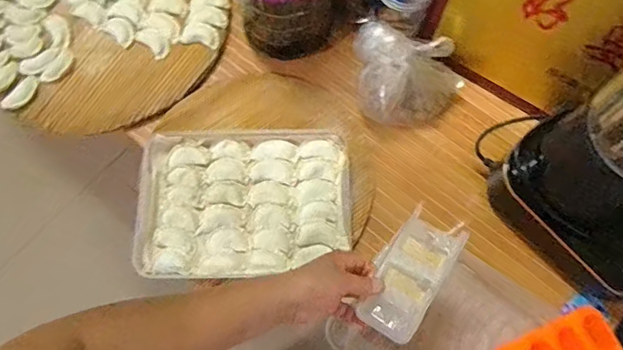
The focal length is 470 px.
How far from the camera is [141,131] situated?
0.766 m

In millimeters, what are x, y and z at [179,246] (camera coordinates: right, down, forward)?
(-190, 103, 676)

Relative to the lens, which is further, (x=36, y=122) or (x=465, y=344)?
(x=36, y=122)

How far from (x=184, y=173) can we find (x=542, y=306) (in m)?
0.536

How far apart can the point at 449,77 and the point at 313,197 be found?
289 millimetres

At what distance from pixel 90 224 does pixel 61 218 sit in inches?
3.48

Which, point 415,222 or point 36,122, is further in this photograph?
point 36,122

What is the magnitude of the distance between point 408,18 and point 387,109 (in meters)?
0.155

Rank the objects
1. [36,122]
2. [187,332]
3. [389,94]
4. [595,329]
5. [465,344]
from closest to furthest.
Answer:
[187,332], [595,329], [465,344], [389,94], [36,122]

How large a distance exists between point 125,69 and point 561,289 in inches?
30.28

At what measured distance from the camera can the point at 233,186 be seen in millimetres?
707

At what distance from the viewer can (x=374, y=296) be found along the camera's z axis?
512mm

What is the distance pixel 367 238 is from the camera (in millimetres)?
703

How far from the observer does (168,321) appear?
17.41 inches

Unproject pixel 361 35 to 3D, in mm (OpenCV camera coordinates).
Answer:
(74, -206, 691)

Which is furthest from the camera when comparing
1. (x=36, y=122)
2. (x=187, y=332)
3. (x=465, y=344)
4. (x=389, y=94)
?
(x=36, y=122)

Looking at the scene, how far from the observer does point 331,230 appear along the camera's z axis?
2.231ft

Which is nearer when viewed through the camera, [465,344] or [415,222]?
[415,222]

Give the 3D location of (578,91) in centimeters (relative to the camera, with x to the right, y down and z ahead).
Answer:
(38.5, -12.1, 67.6)

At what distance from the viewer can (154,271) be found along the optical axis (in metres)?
0.659

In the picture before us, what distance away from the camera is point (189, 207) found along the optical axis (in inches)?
27.29

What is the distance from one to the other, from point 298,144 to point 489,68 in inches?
13.24

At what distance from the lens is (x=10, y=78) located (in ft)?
2.562
